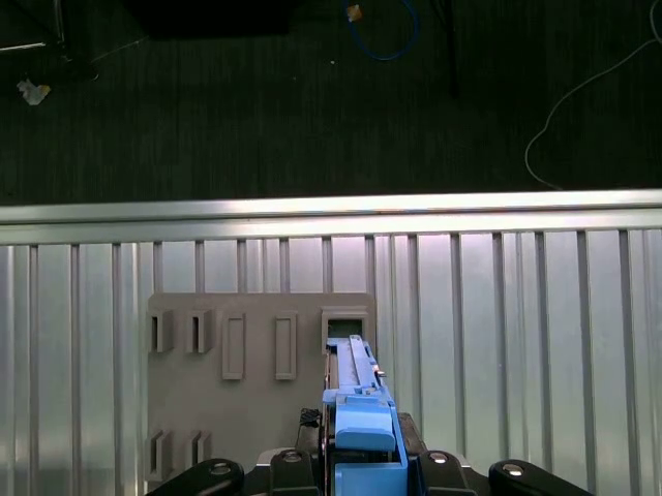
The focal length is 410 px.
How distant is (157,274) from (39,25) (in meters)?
1.222

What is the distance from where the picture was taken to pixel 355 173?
3.935 feet

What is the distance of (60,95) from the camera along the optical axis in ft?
3.989

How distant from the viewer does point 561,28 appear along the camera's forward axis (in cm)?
123.2

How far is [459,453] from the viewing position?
0.374m

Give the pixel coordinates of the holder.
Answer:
[258, 363]

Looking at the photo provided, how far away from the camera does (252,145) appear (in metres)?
1.203

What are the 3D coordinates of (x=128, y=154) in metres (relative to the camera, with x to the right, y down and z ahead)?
(-0.601, -0.294, 1.207)

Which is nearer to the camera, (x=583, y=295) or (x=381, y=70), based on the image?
(x=583, y=295)

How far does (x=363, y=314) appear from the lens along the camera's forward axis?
13.38 inches

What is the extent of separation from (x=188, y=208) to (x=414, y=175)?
3.026ft

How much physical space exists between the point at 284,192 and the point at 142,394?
87.7 cm

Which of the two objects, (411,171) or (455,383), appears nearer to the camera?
(455,383)

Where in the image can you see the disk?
(357, 386)

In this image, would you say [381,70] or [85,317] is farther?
[381,70]

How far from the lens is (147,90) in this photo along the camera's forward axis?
3.974 ft

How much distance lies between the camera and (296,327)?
36.3cm

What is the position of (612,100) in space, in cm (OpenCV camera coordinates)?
(85.1, -46.1, 122.1)

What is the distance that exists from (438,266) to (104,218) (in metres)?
0.314
